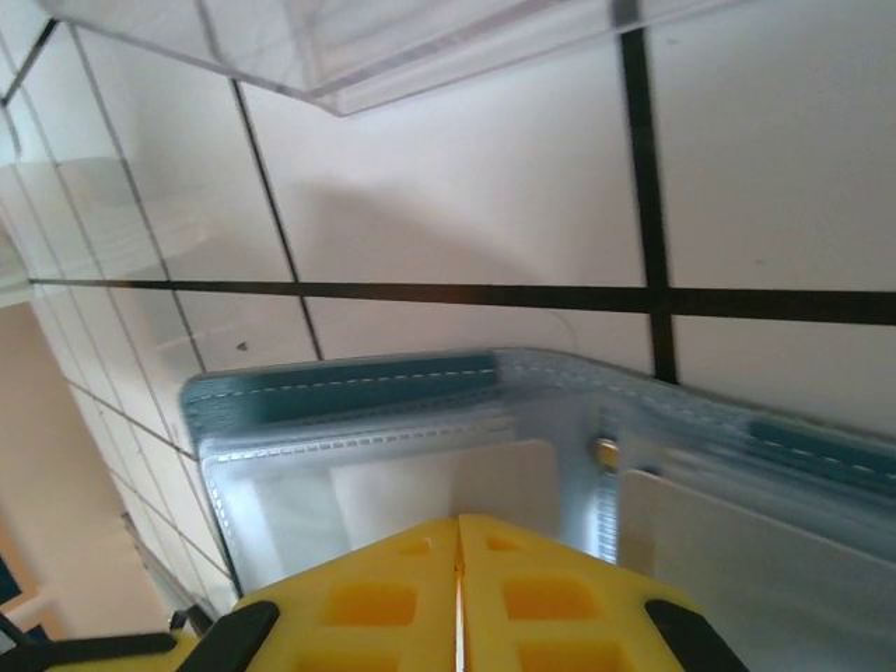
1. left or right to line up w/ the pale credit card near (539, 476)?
Right.
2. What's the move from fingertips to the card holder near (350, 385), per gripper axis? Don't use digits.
Left two centimetres / up three centimetres / forward one centimetre.
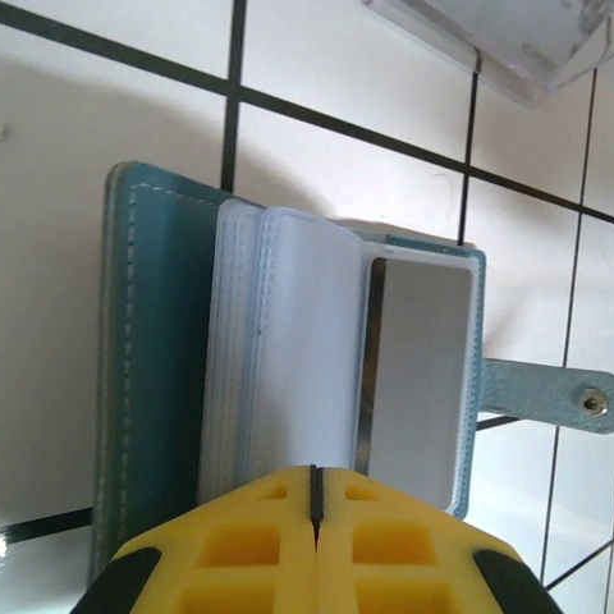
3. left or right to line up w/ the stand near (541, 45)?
Right.
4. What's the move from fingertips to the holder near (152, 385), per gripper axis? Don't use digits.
Left three centimetres / up three centimetres / back one centimetre.
